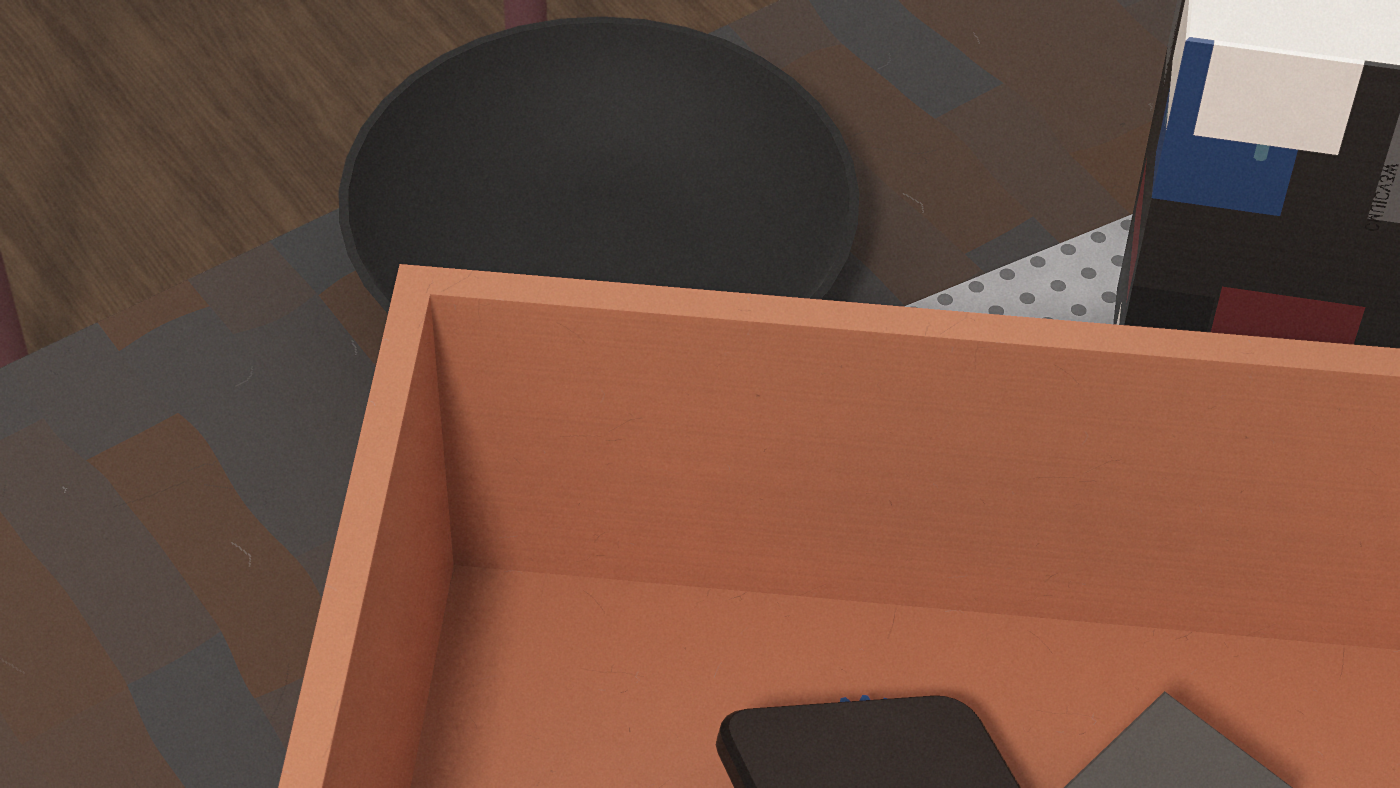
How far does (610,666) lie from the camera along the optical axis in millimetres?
744

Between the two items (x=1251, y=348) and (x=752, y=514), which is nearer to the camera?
(x=1251, y=348)

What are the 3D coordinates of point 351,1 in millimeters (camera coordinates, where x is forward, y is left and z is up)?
(2081, 275, 310)

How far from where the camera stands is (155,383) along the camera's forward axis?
2.667 ft

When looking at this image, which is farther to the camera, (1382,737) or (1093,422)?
(1382,737)

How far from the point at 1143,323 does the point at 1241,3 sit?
11.2 centimetres

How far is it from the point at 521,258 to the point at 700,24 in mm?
1255

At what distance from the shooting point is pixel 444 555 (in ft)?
2.445

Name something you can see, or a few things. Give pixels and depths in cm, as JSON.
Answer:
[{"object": "bowl", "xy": [602, 165], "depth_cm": 87.0}]

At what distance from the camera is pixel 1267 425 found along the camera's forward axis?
684 mm

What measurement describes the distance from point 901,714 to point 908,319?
10.8 cm

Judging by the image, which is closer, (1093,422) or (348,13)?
(1093,422)

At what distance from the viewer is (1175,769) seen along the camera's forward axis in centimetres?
67.5

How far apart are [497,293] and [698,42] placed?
211 mm

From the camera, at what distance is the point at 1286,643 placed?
754mm

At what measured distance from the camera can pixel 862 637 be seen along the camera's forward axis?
0.753 m

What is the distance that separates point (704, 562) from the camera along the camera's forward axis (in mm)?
753

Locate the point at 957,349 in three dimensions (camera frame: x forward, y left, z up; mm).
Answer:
(673, -66, 11)
